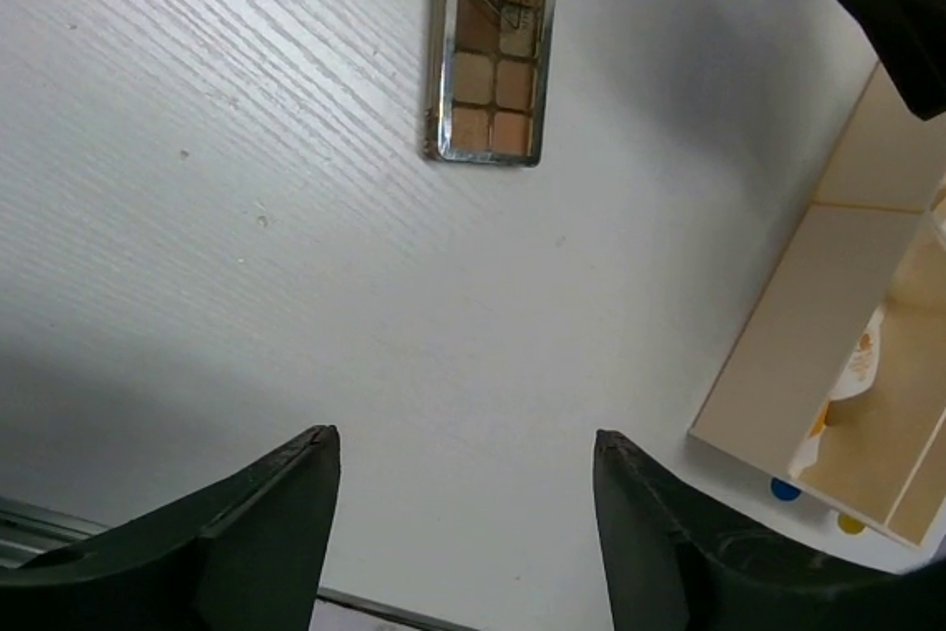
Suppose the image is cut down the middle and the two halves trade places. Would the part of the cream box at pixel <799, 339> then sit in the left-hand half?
Yes.
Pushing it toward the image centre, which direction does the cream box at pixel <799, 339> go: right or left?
Left.
